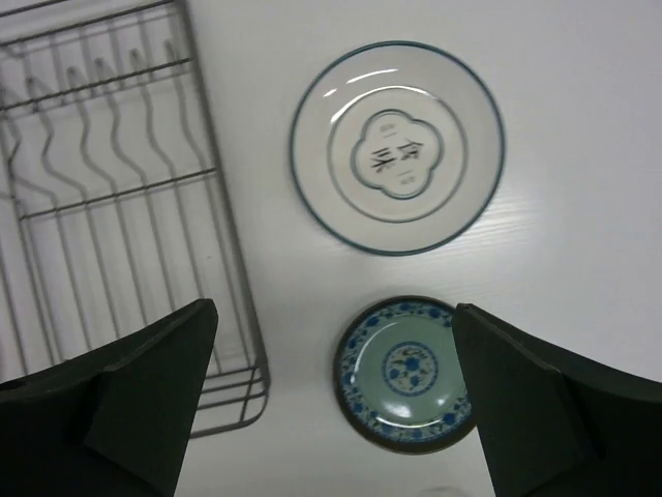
> If the gripper were to line up with the rack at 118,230, would it shift left or right?
(A) right
(B) left
(B)
> Is the target, the plate at 396,135, left or right of where the fingers are?
(A) left
(B) right
(B)
> Along the direction of approach, how far does the rack lie ahead of the tips?
(A) 10.6 cm
(B) 20.4 cm
(B)
> The plate at 396,135 — how far ahead of the fingertips along the approach axis?
(A) 26.2 cm
(B) 40.0 cm
(C) 17.2 cm
(D) 11.3 cm
(A)
